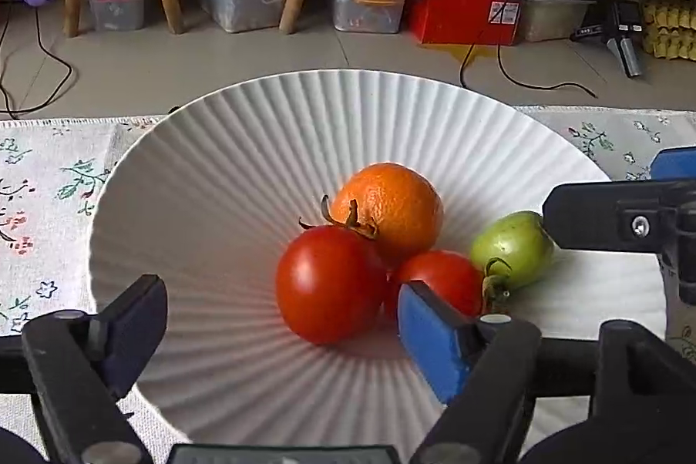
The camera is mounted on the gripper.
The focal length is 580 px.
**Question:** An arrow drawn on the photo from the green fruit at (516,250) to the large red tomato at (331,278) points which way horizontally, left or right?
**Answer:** left

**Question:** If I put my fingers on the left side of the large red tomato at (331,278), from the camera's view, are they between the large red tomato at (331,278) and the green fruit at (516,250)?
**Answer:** no

